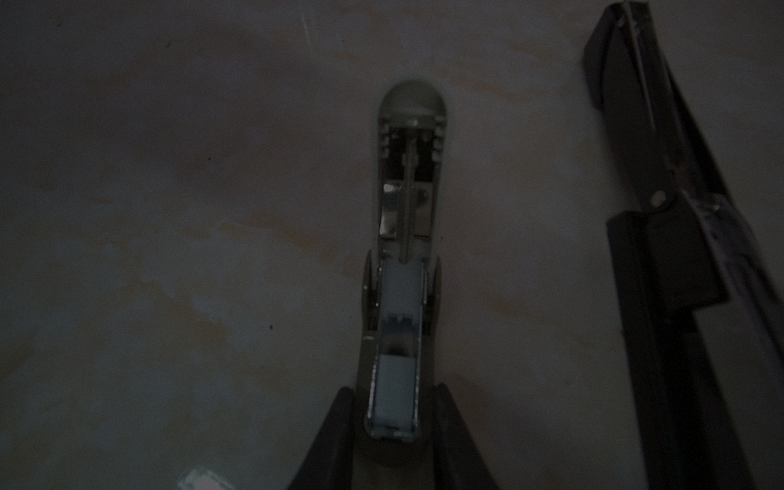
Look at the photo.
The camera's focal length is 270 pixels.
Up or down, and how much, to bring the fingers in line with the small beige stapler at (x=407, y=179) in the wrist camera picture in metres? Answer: up 0.068
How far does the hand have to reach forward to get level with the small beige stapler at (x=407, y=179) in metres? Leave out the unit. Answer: 0.018
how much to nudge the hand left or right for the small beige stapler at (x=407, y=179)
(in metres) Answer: right 0.006
